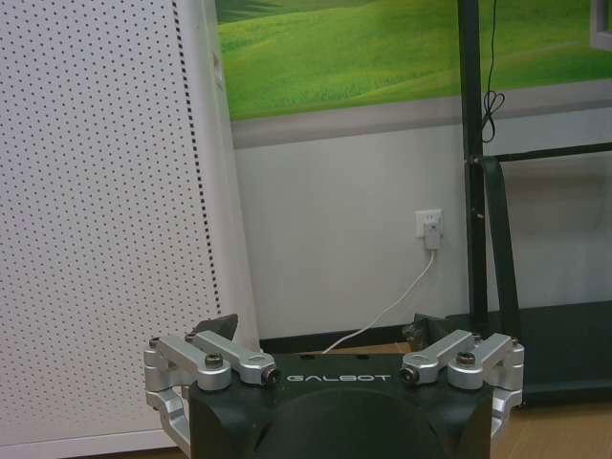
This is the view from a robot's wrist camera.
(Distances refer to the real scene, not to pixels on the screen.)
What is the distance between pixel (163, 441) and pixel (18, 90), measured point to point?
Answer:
I'd say 28.6 inches.
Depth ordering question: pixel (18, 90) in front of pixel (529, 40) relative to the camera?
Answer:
yes
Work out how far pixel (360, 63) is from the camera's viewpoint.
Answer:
I'd say 44.0 inches.
